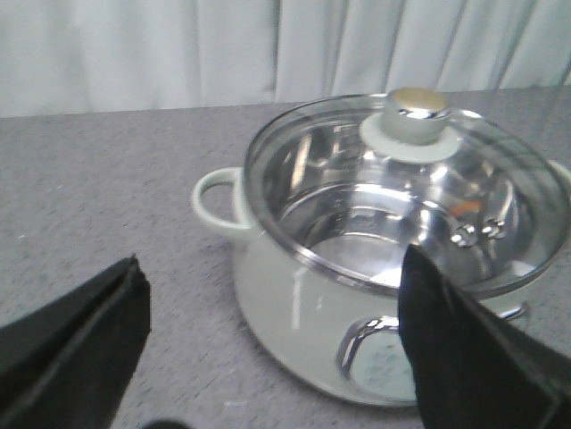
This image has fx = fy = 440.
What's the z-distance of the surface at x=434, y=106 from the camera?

about 290 mm

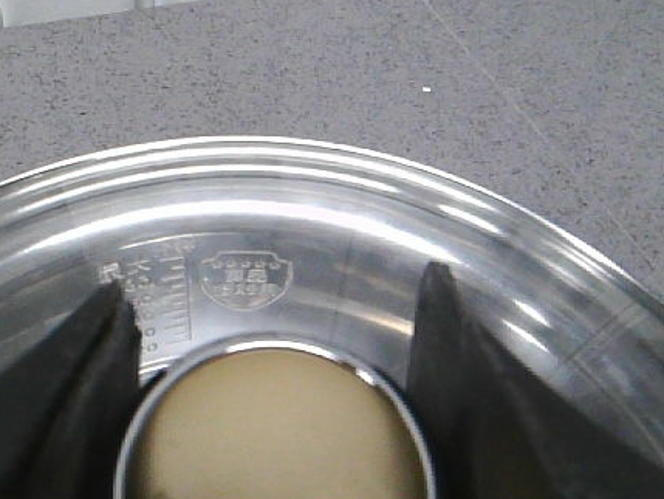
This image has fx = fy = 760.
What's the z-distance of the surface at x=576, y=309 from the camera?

about 198 mm

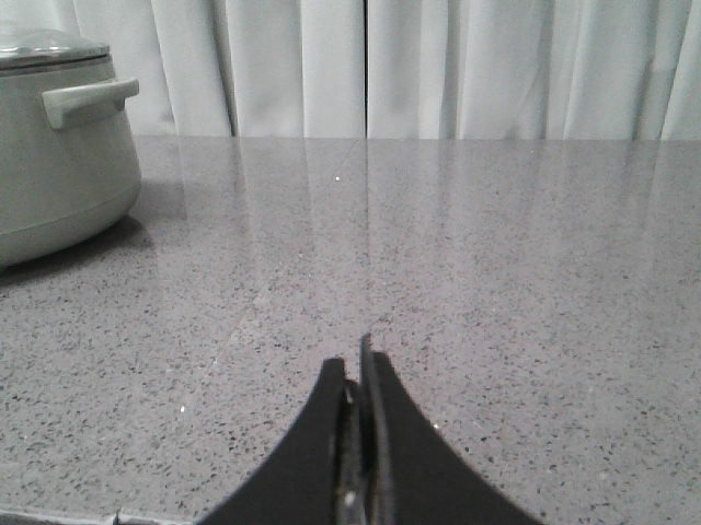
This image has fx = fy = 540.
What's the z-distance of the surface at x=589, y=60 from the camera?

about 681 mm

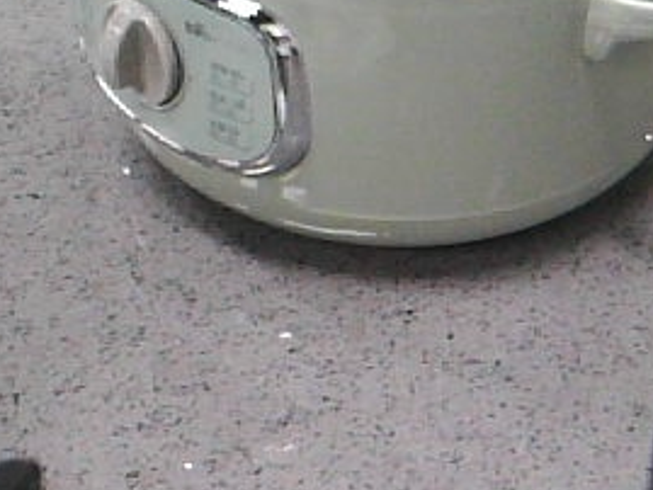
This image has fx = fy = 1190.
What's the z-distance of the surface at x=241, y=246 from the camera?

about 463 mm

